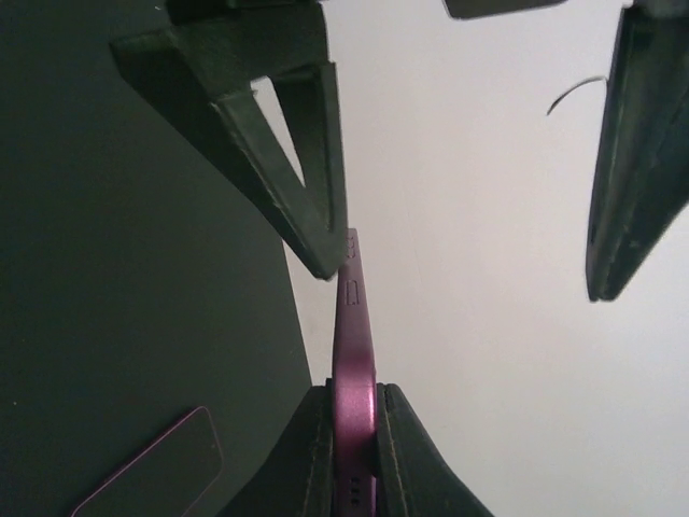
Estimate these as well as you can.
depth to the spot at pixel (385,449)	0.070 metres
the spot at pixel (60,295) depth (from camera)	0.297 metres
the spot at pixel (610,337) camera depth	0.499 metres
